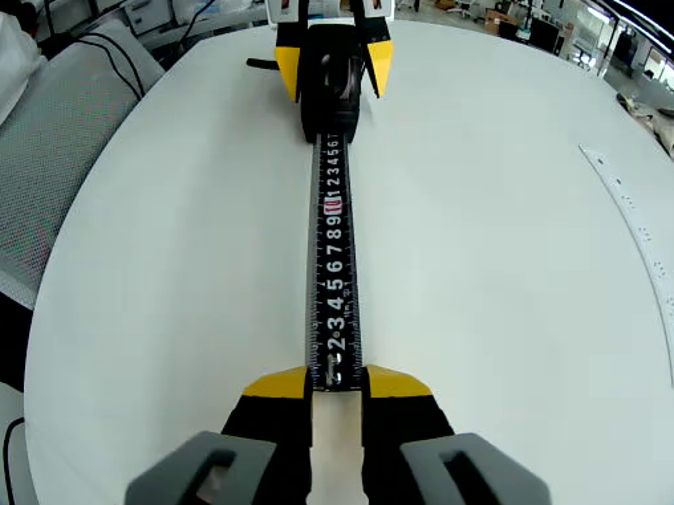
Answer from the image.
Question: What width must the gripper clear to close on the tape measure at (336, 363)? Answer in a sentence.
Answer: Side to side, the width of the tape measure at (336, 363) is about 2.2cm.

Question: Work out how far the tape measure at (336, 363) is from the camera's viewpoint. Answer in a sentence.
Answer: The distance between the lens and the tape measure at (336, 363) is 11.4cm.

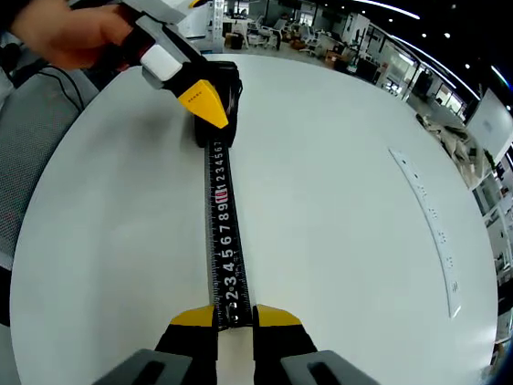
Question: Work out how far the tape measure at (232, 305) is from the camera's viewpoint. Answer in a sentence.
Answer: The distance between the lens and the tape measure at (232, 305) is 11.2cm.

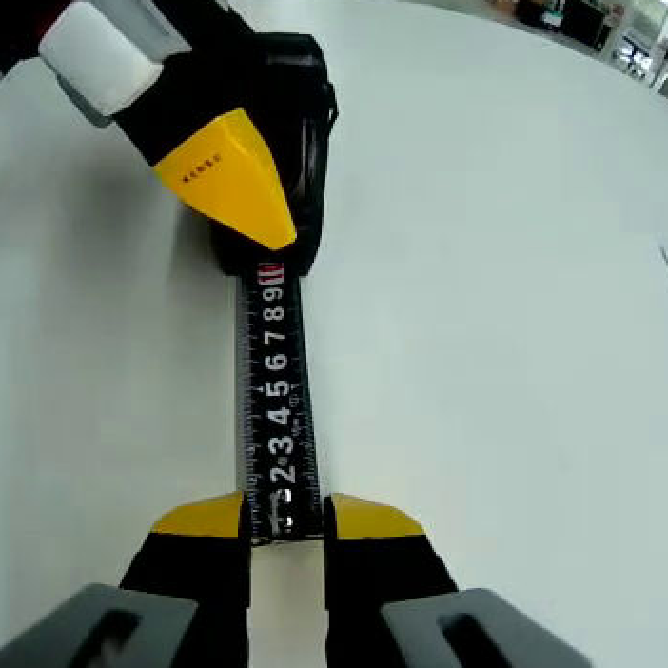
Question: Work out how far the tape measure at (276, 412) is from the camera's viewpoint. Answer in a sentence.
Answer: The distance between the lens and the tape measure at (276, 412) is 12.8cm.

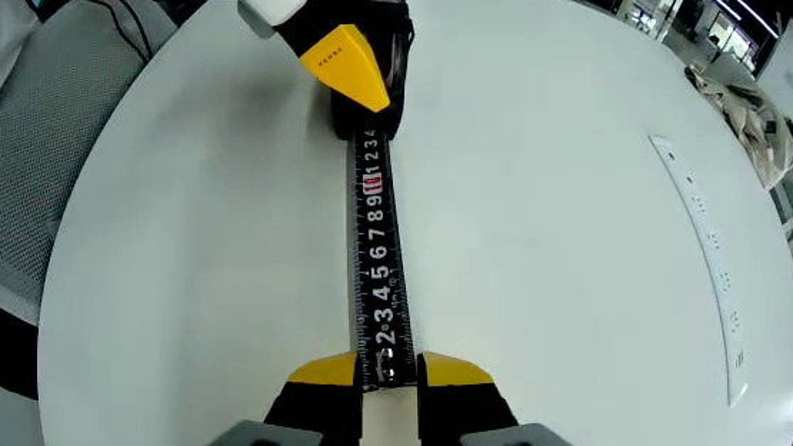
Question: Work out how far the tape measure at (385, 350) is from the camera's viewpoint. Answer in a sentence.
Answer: The distance between the lens and the tape measure at (385, 350) is 11.3cm.

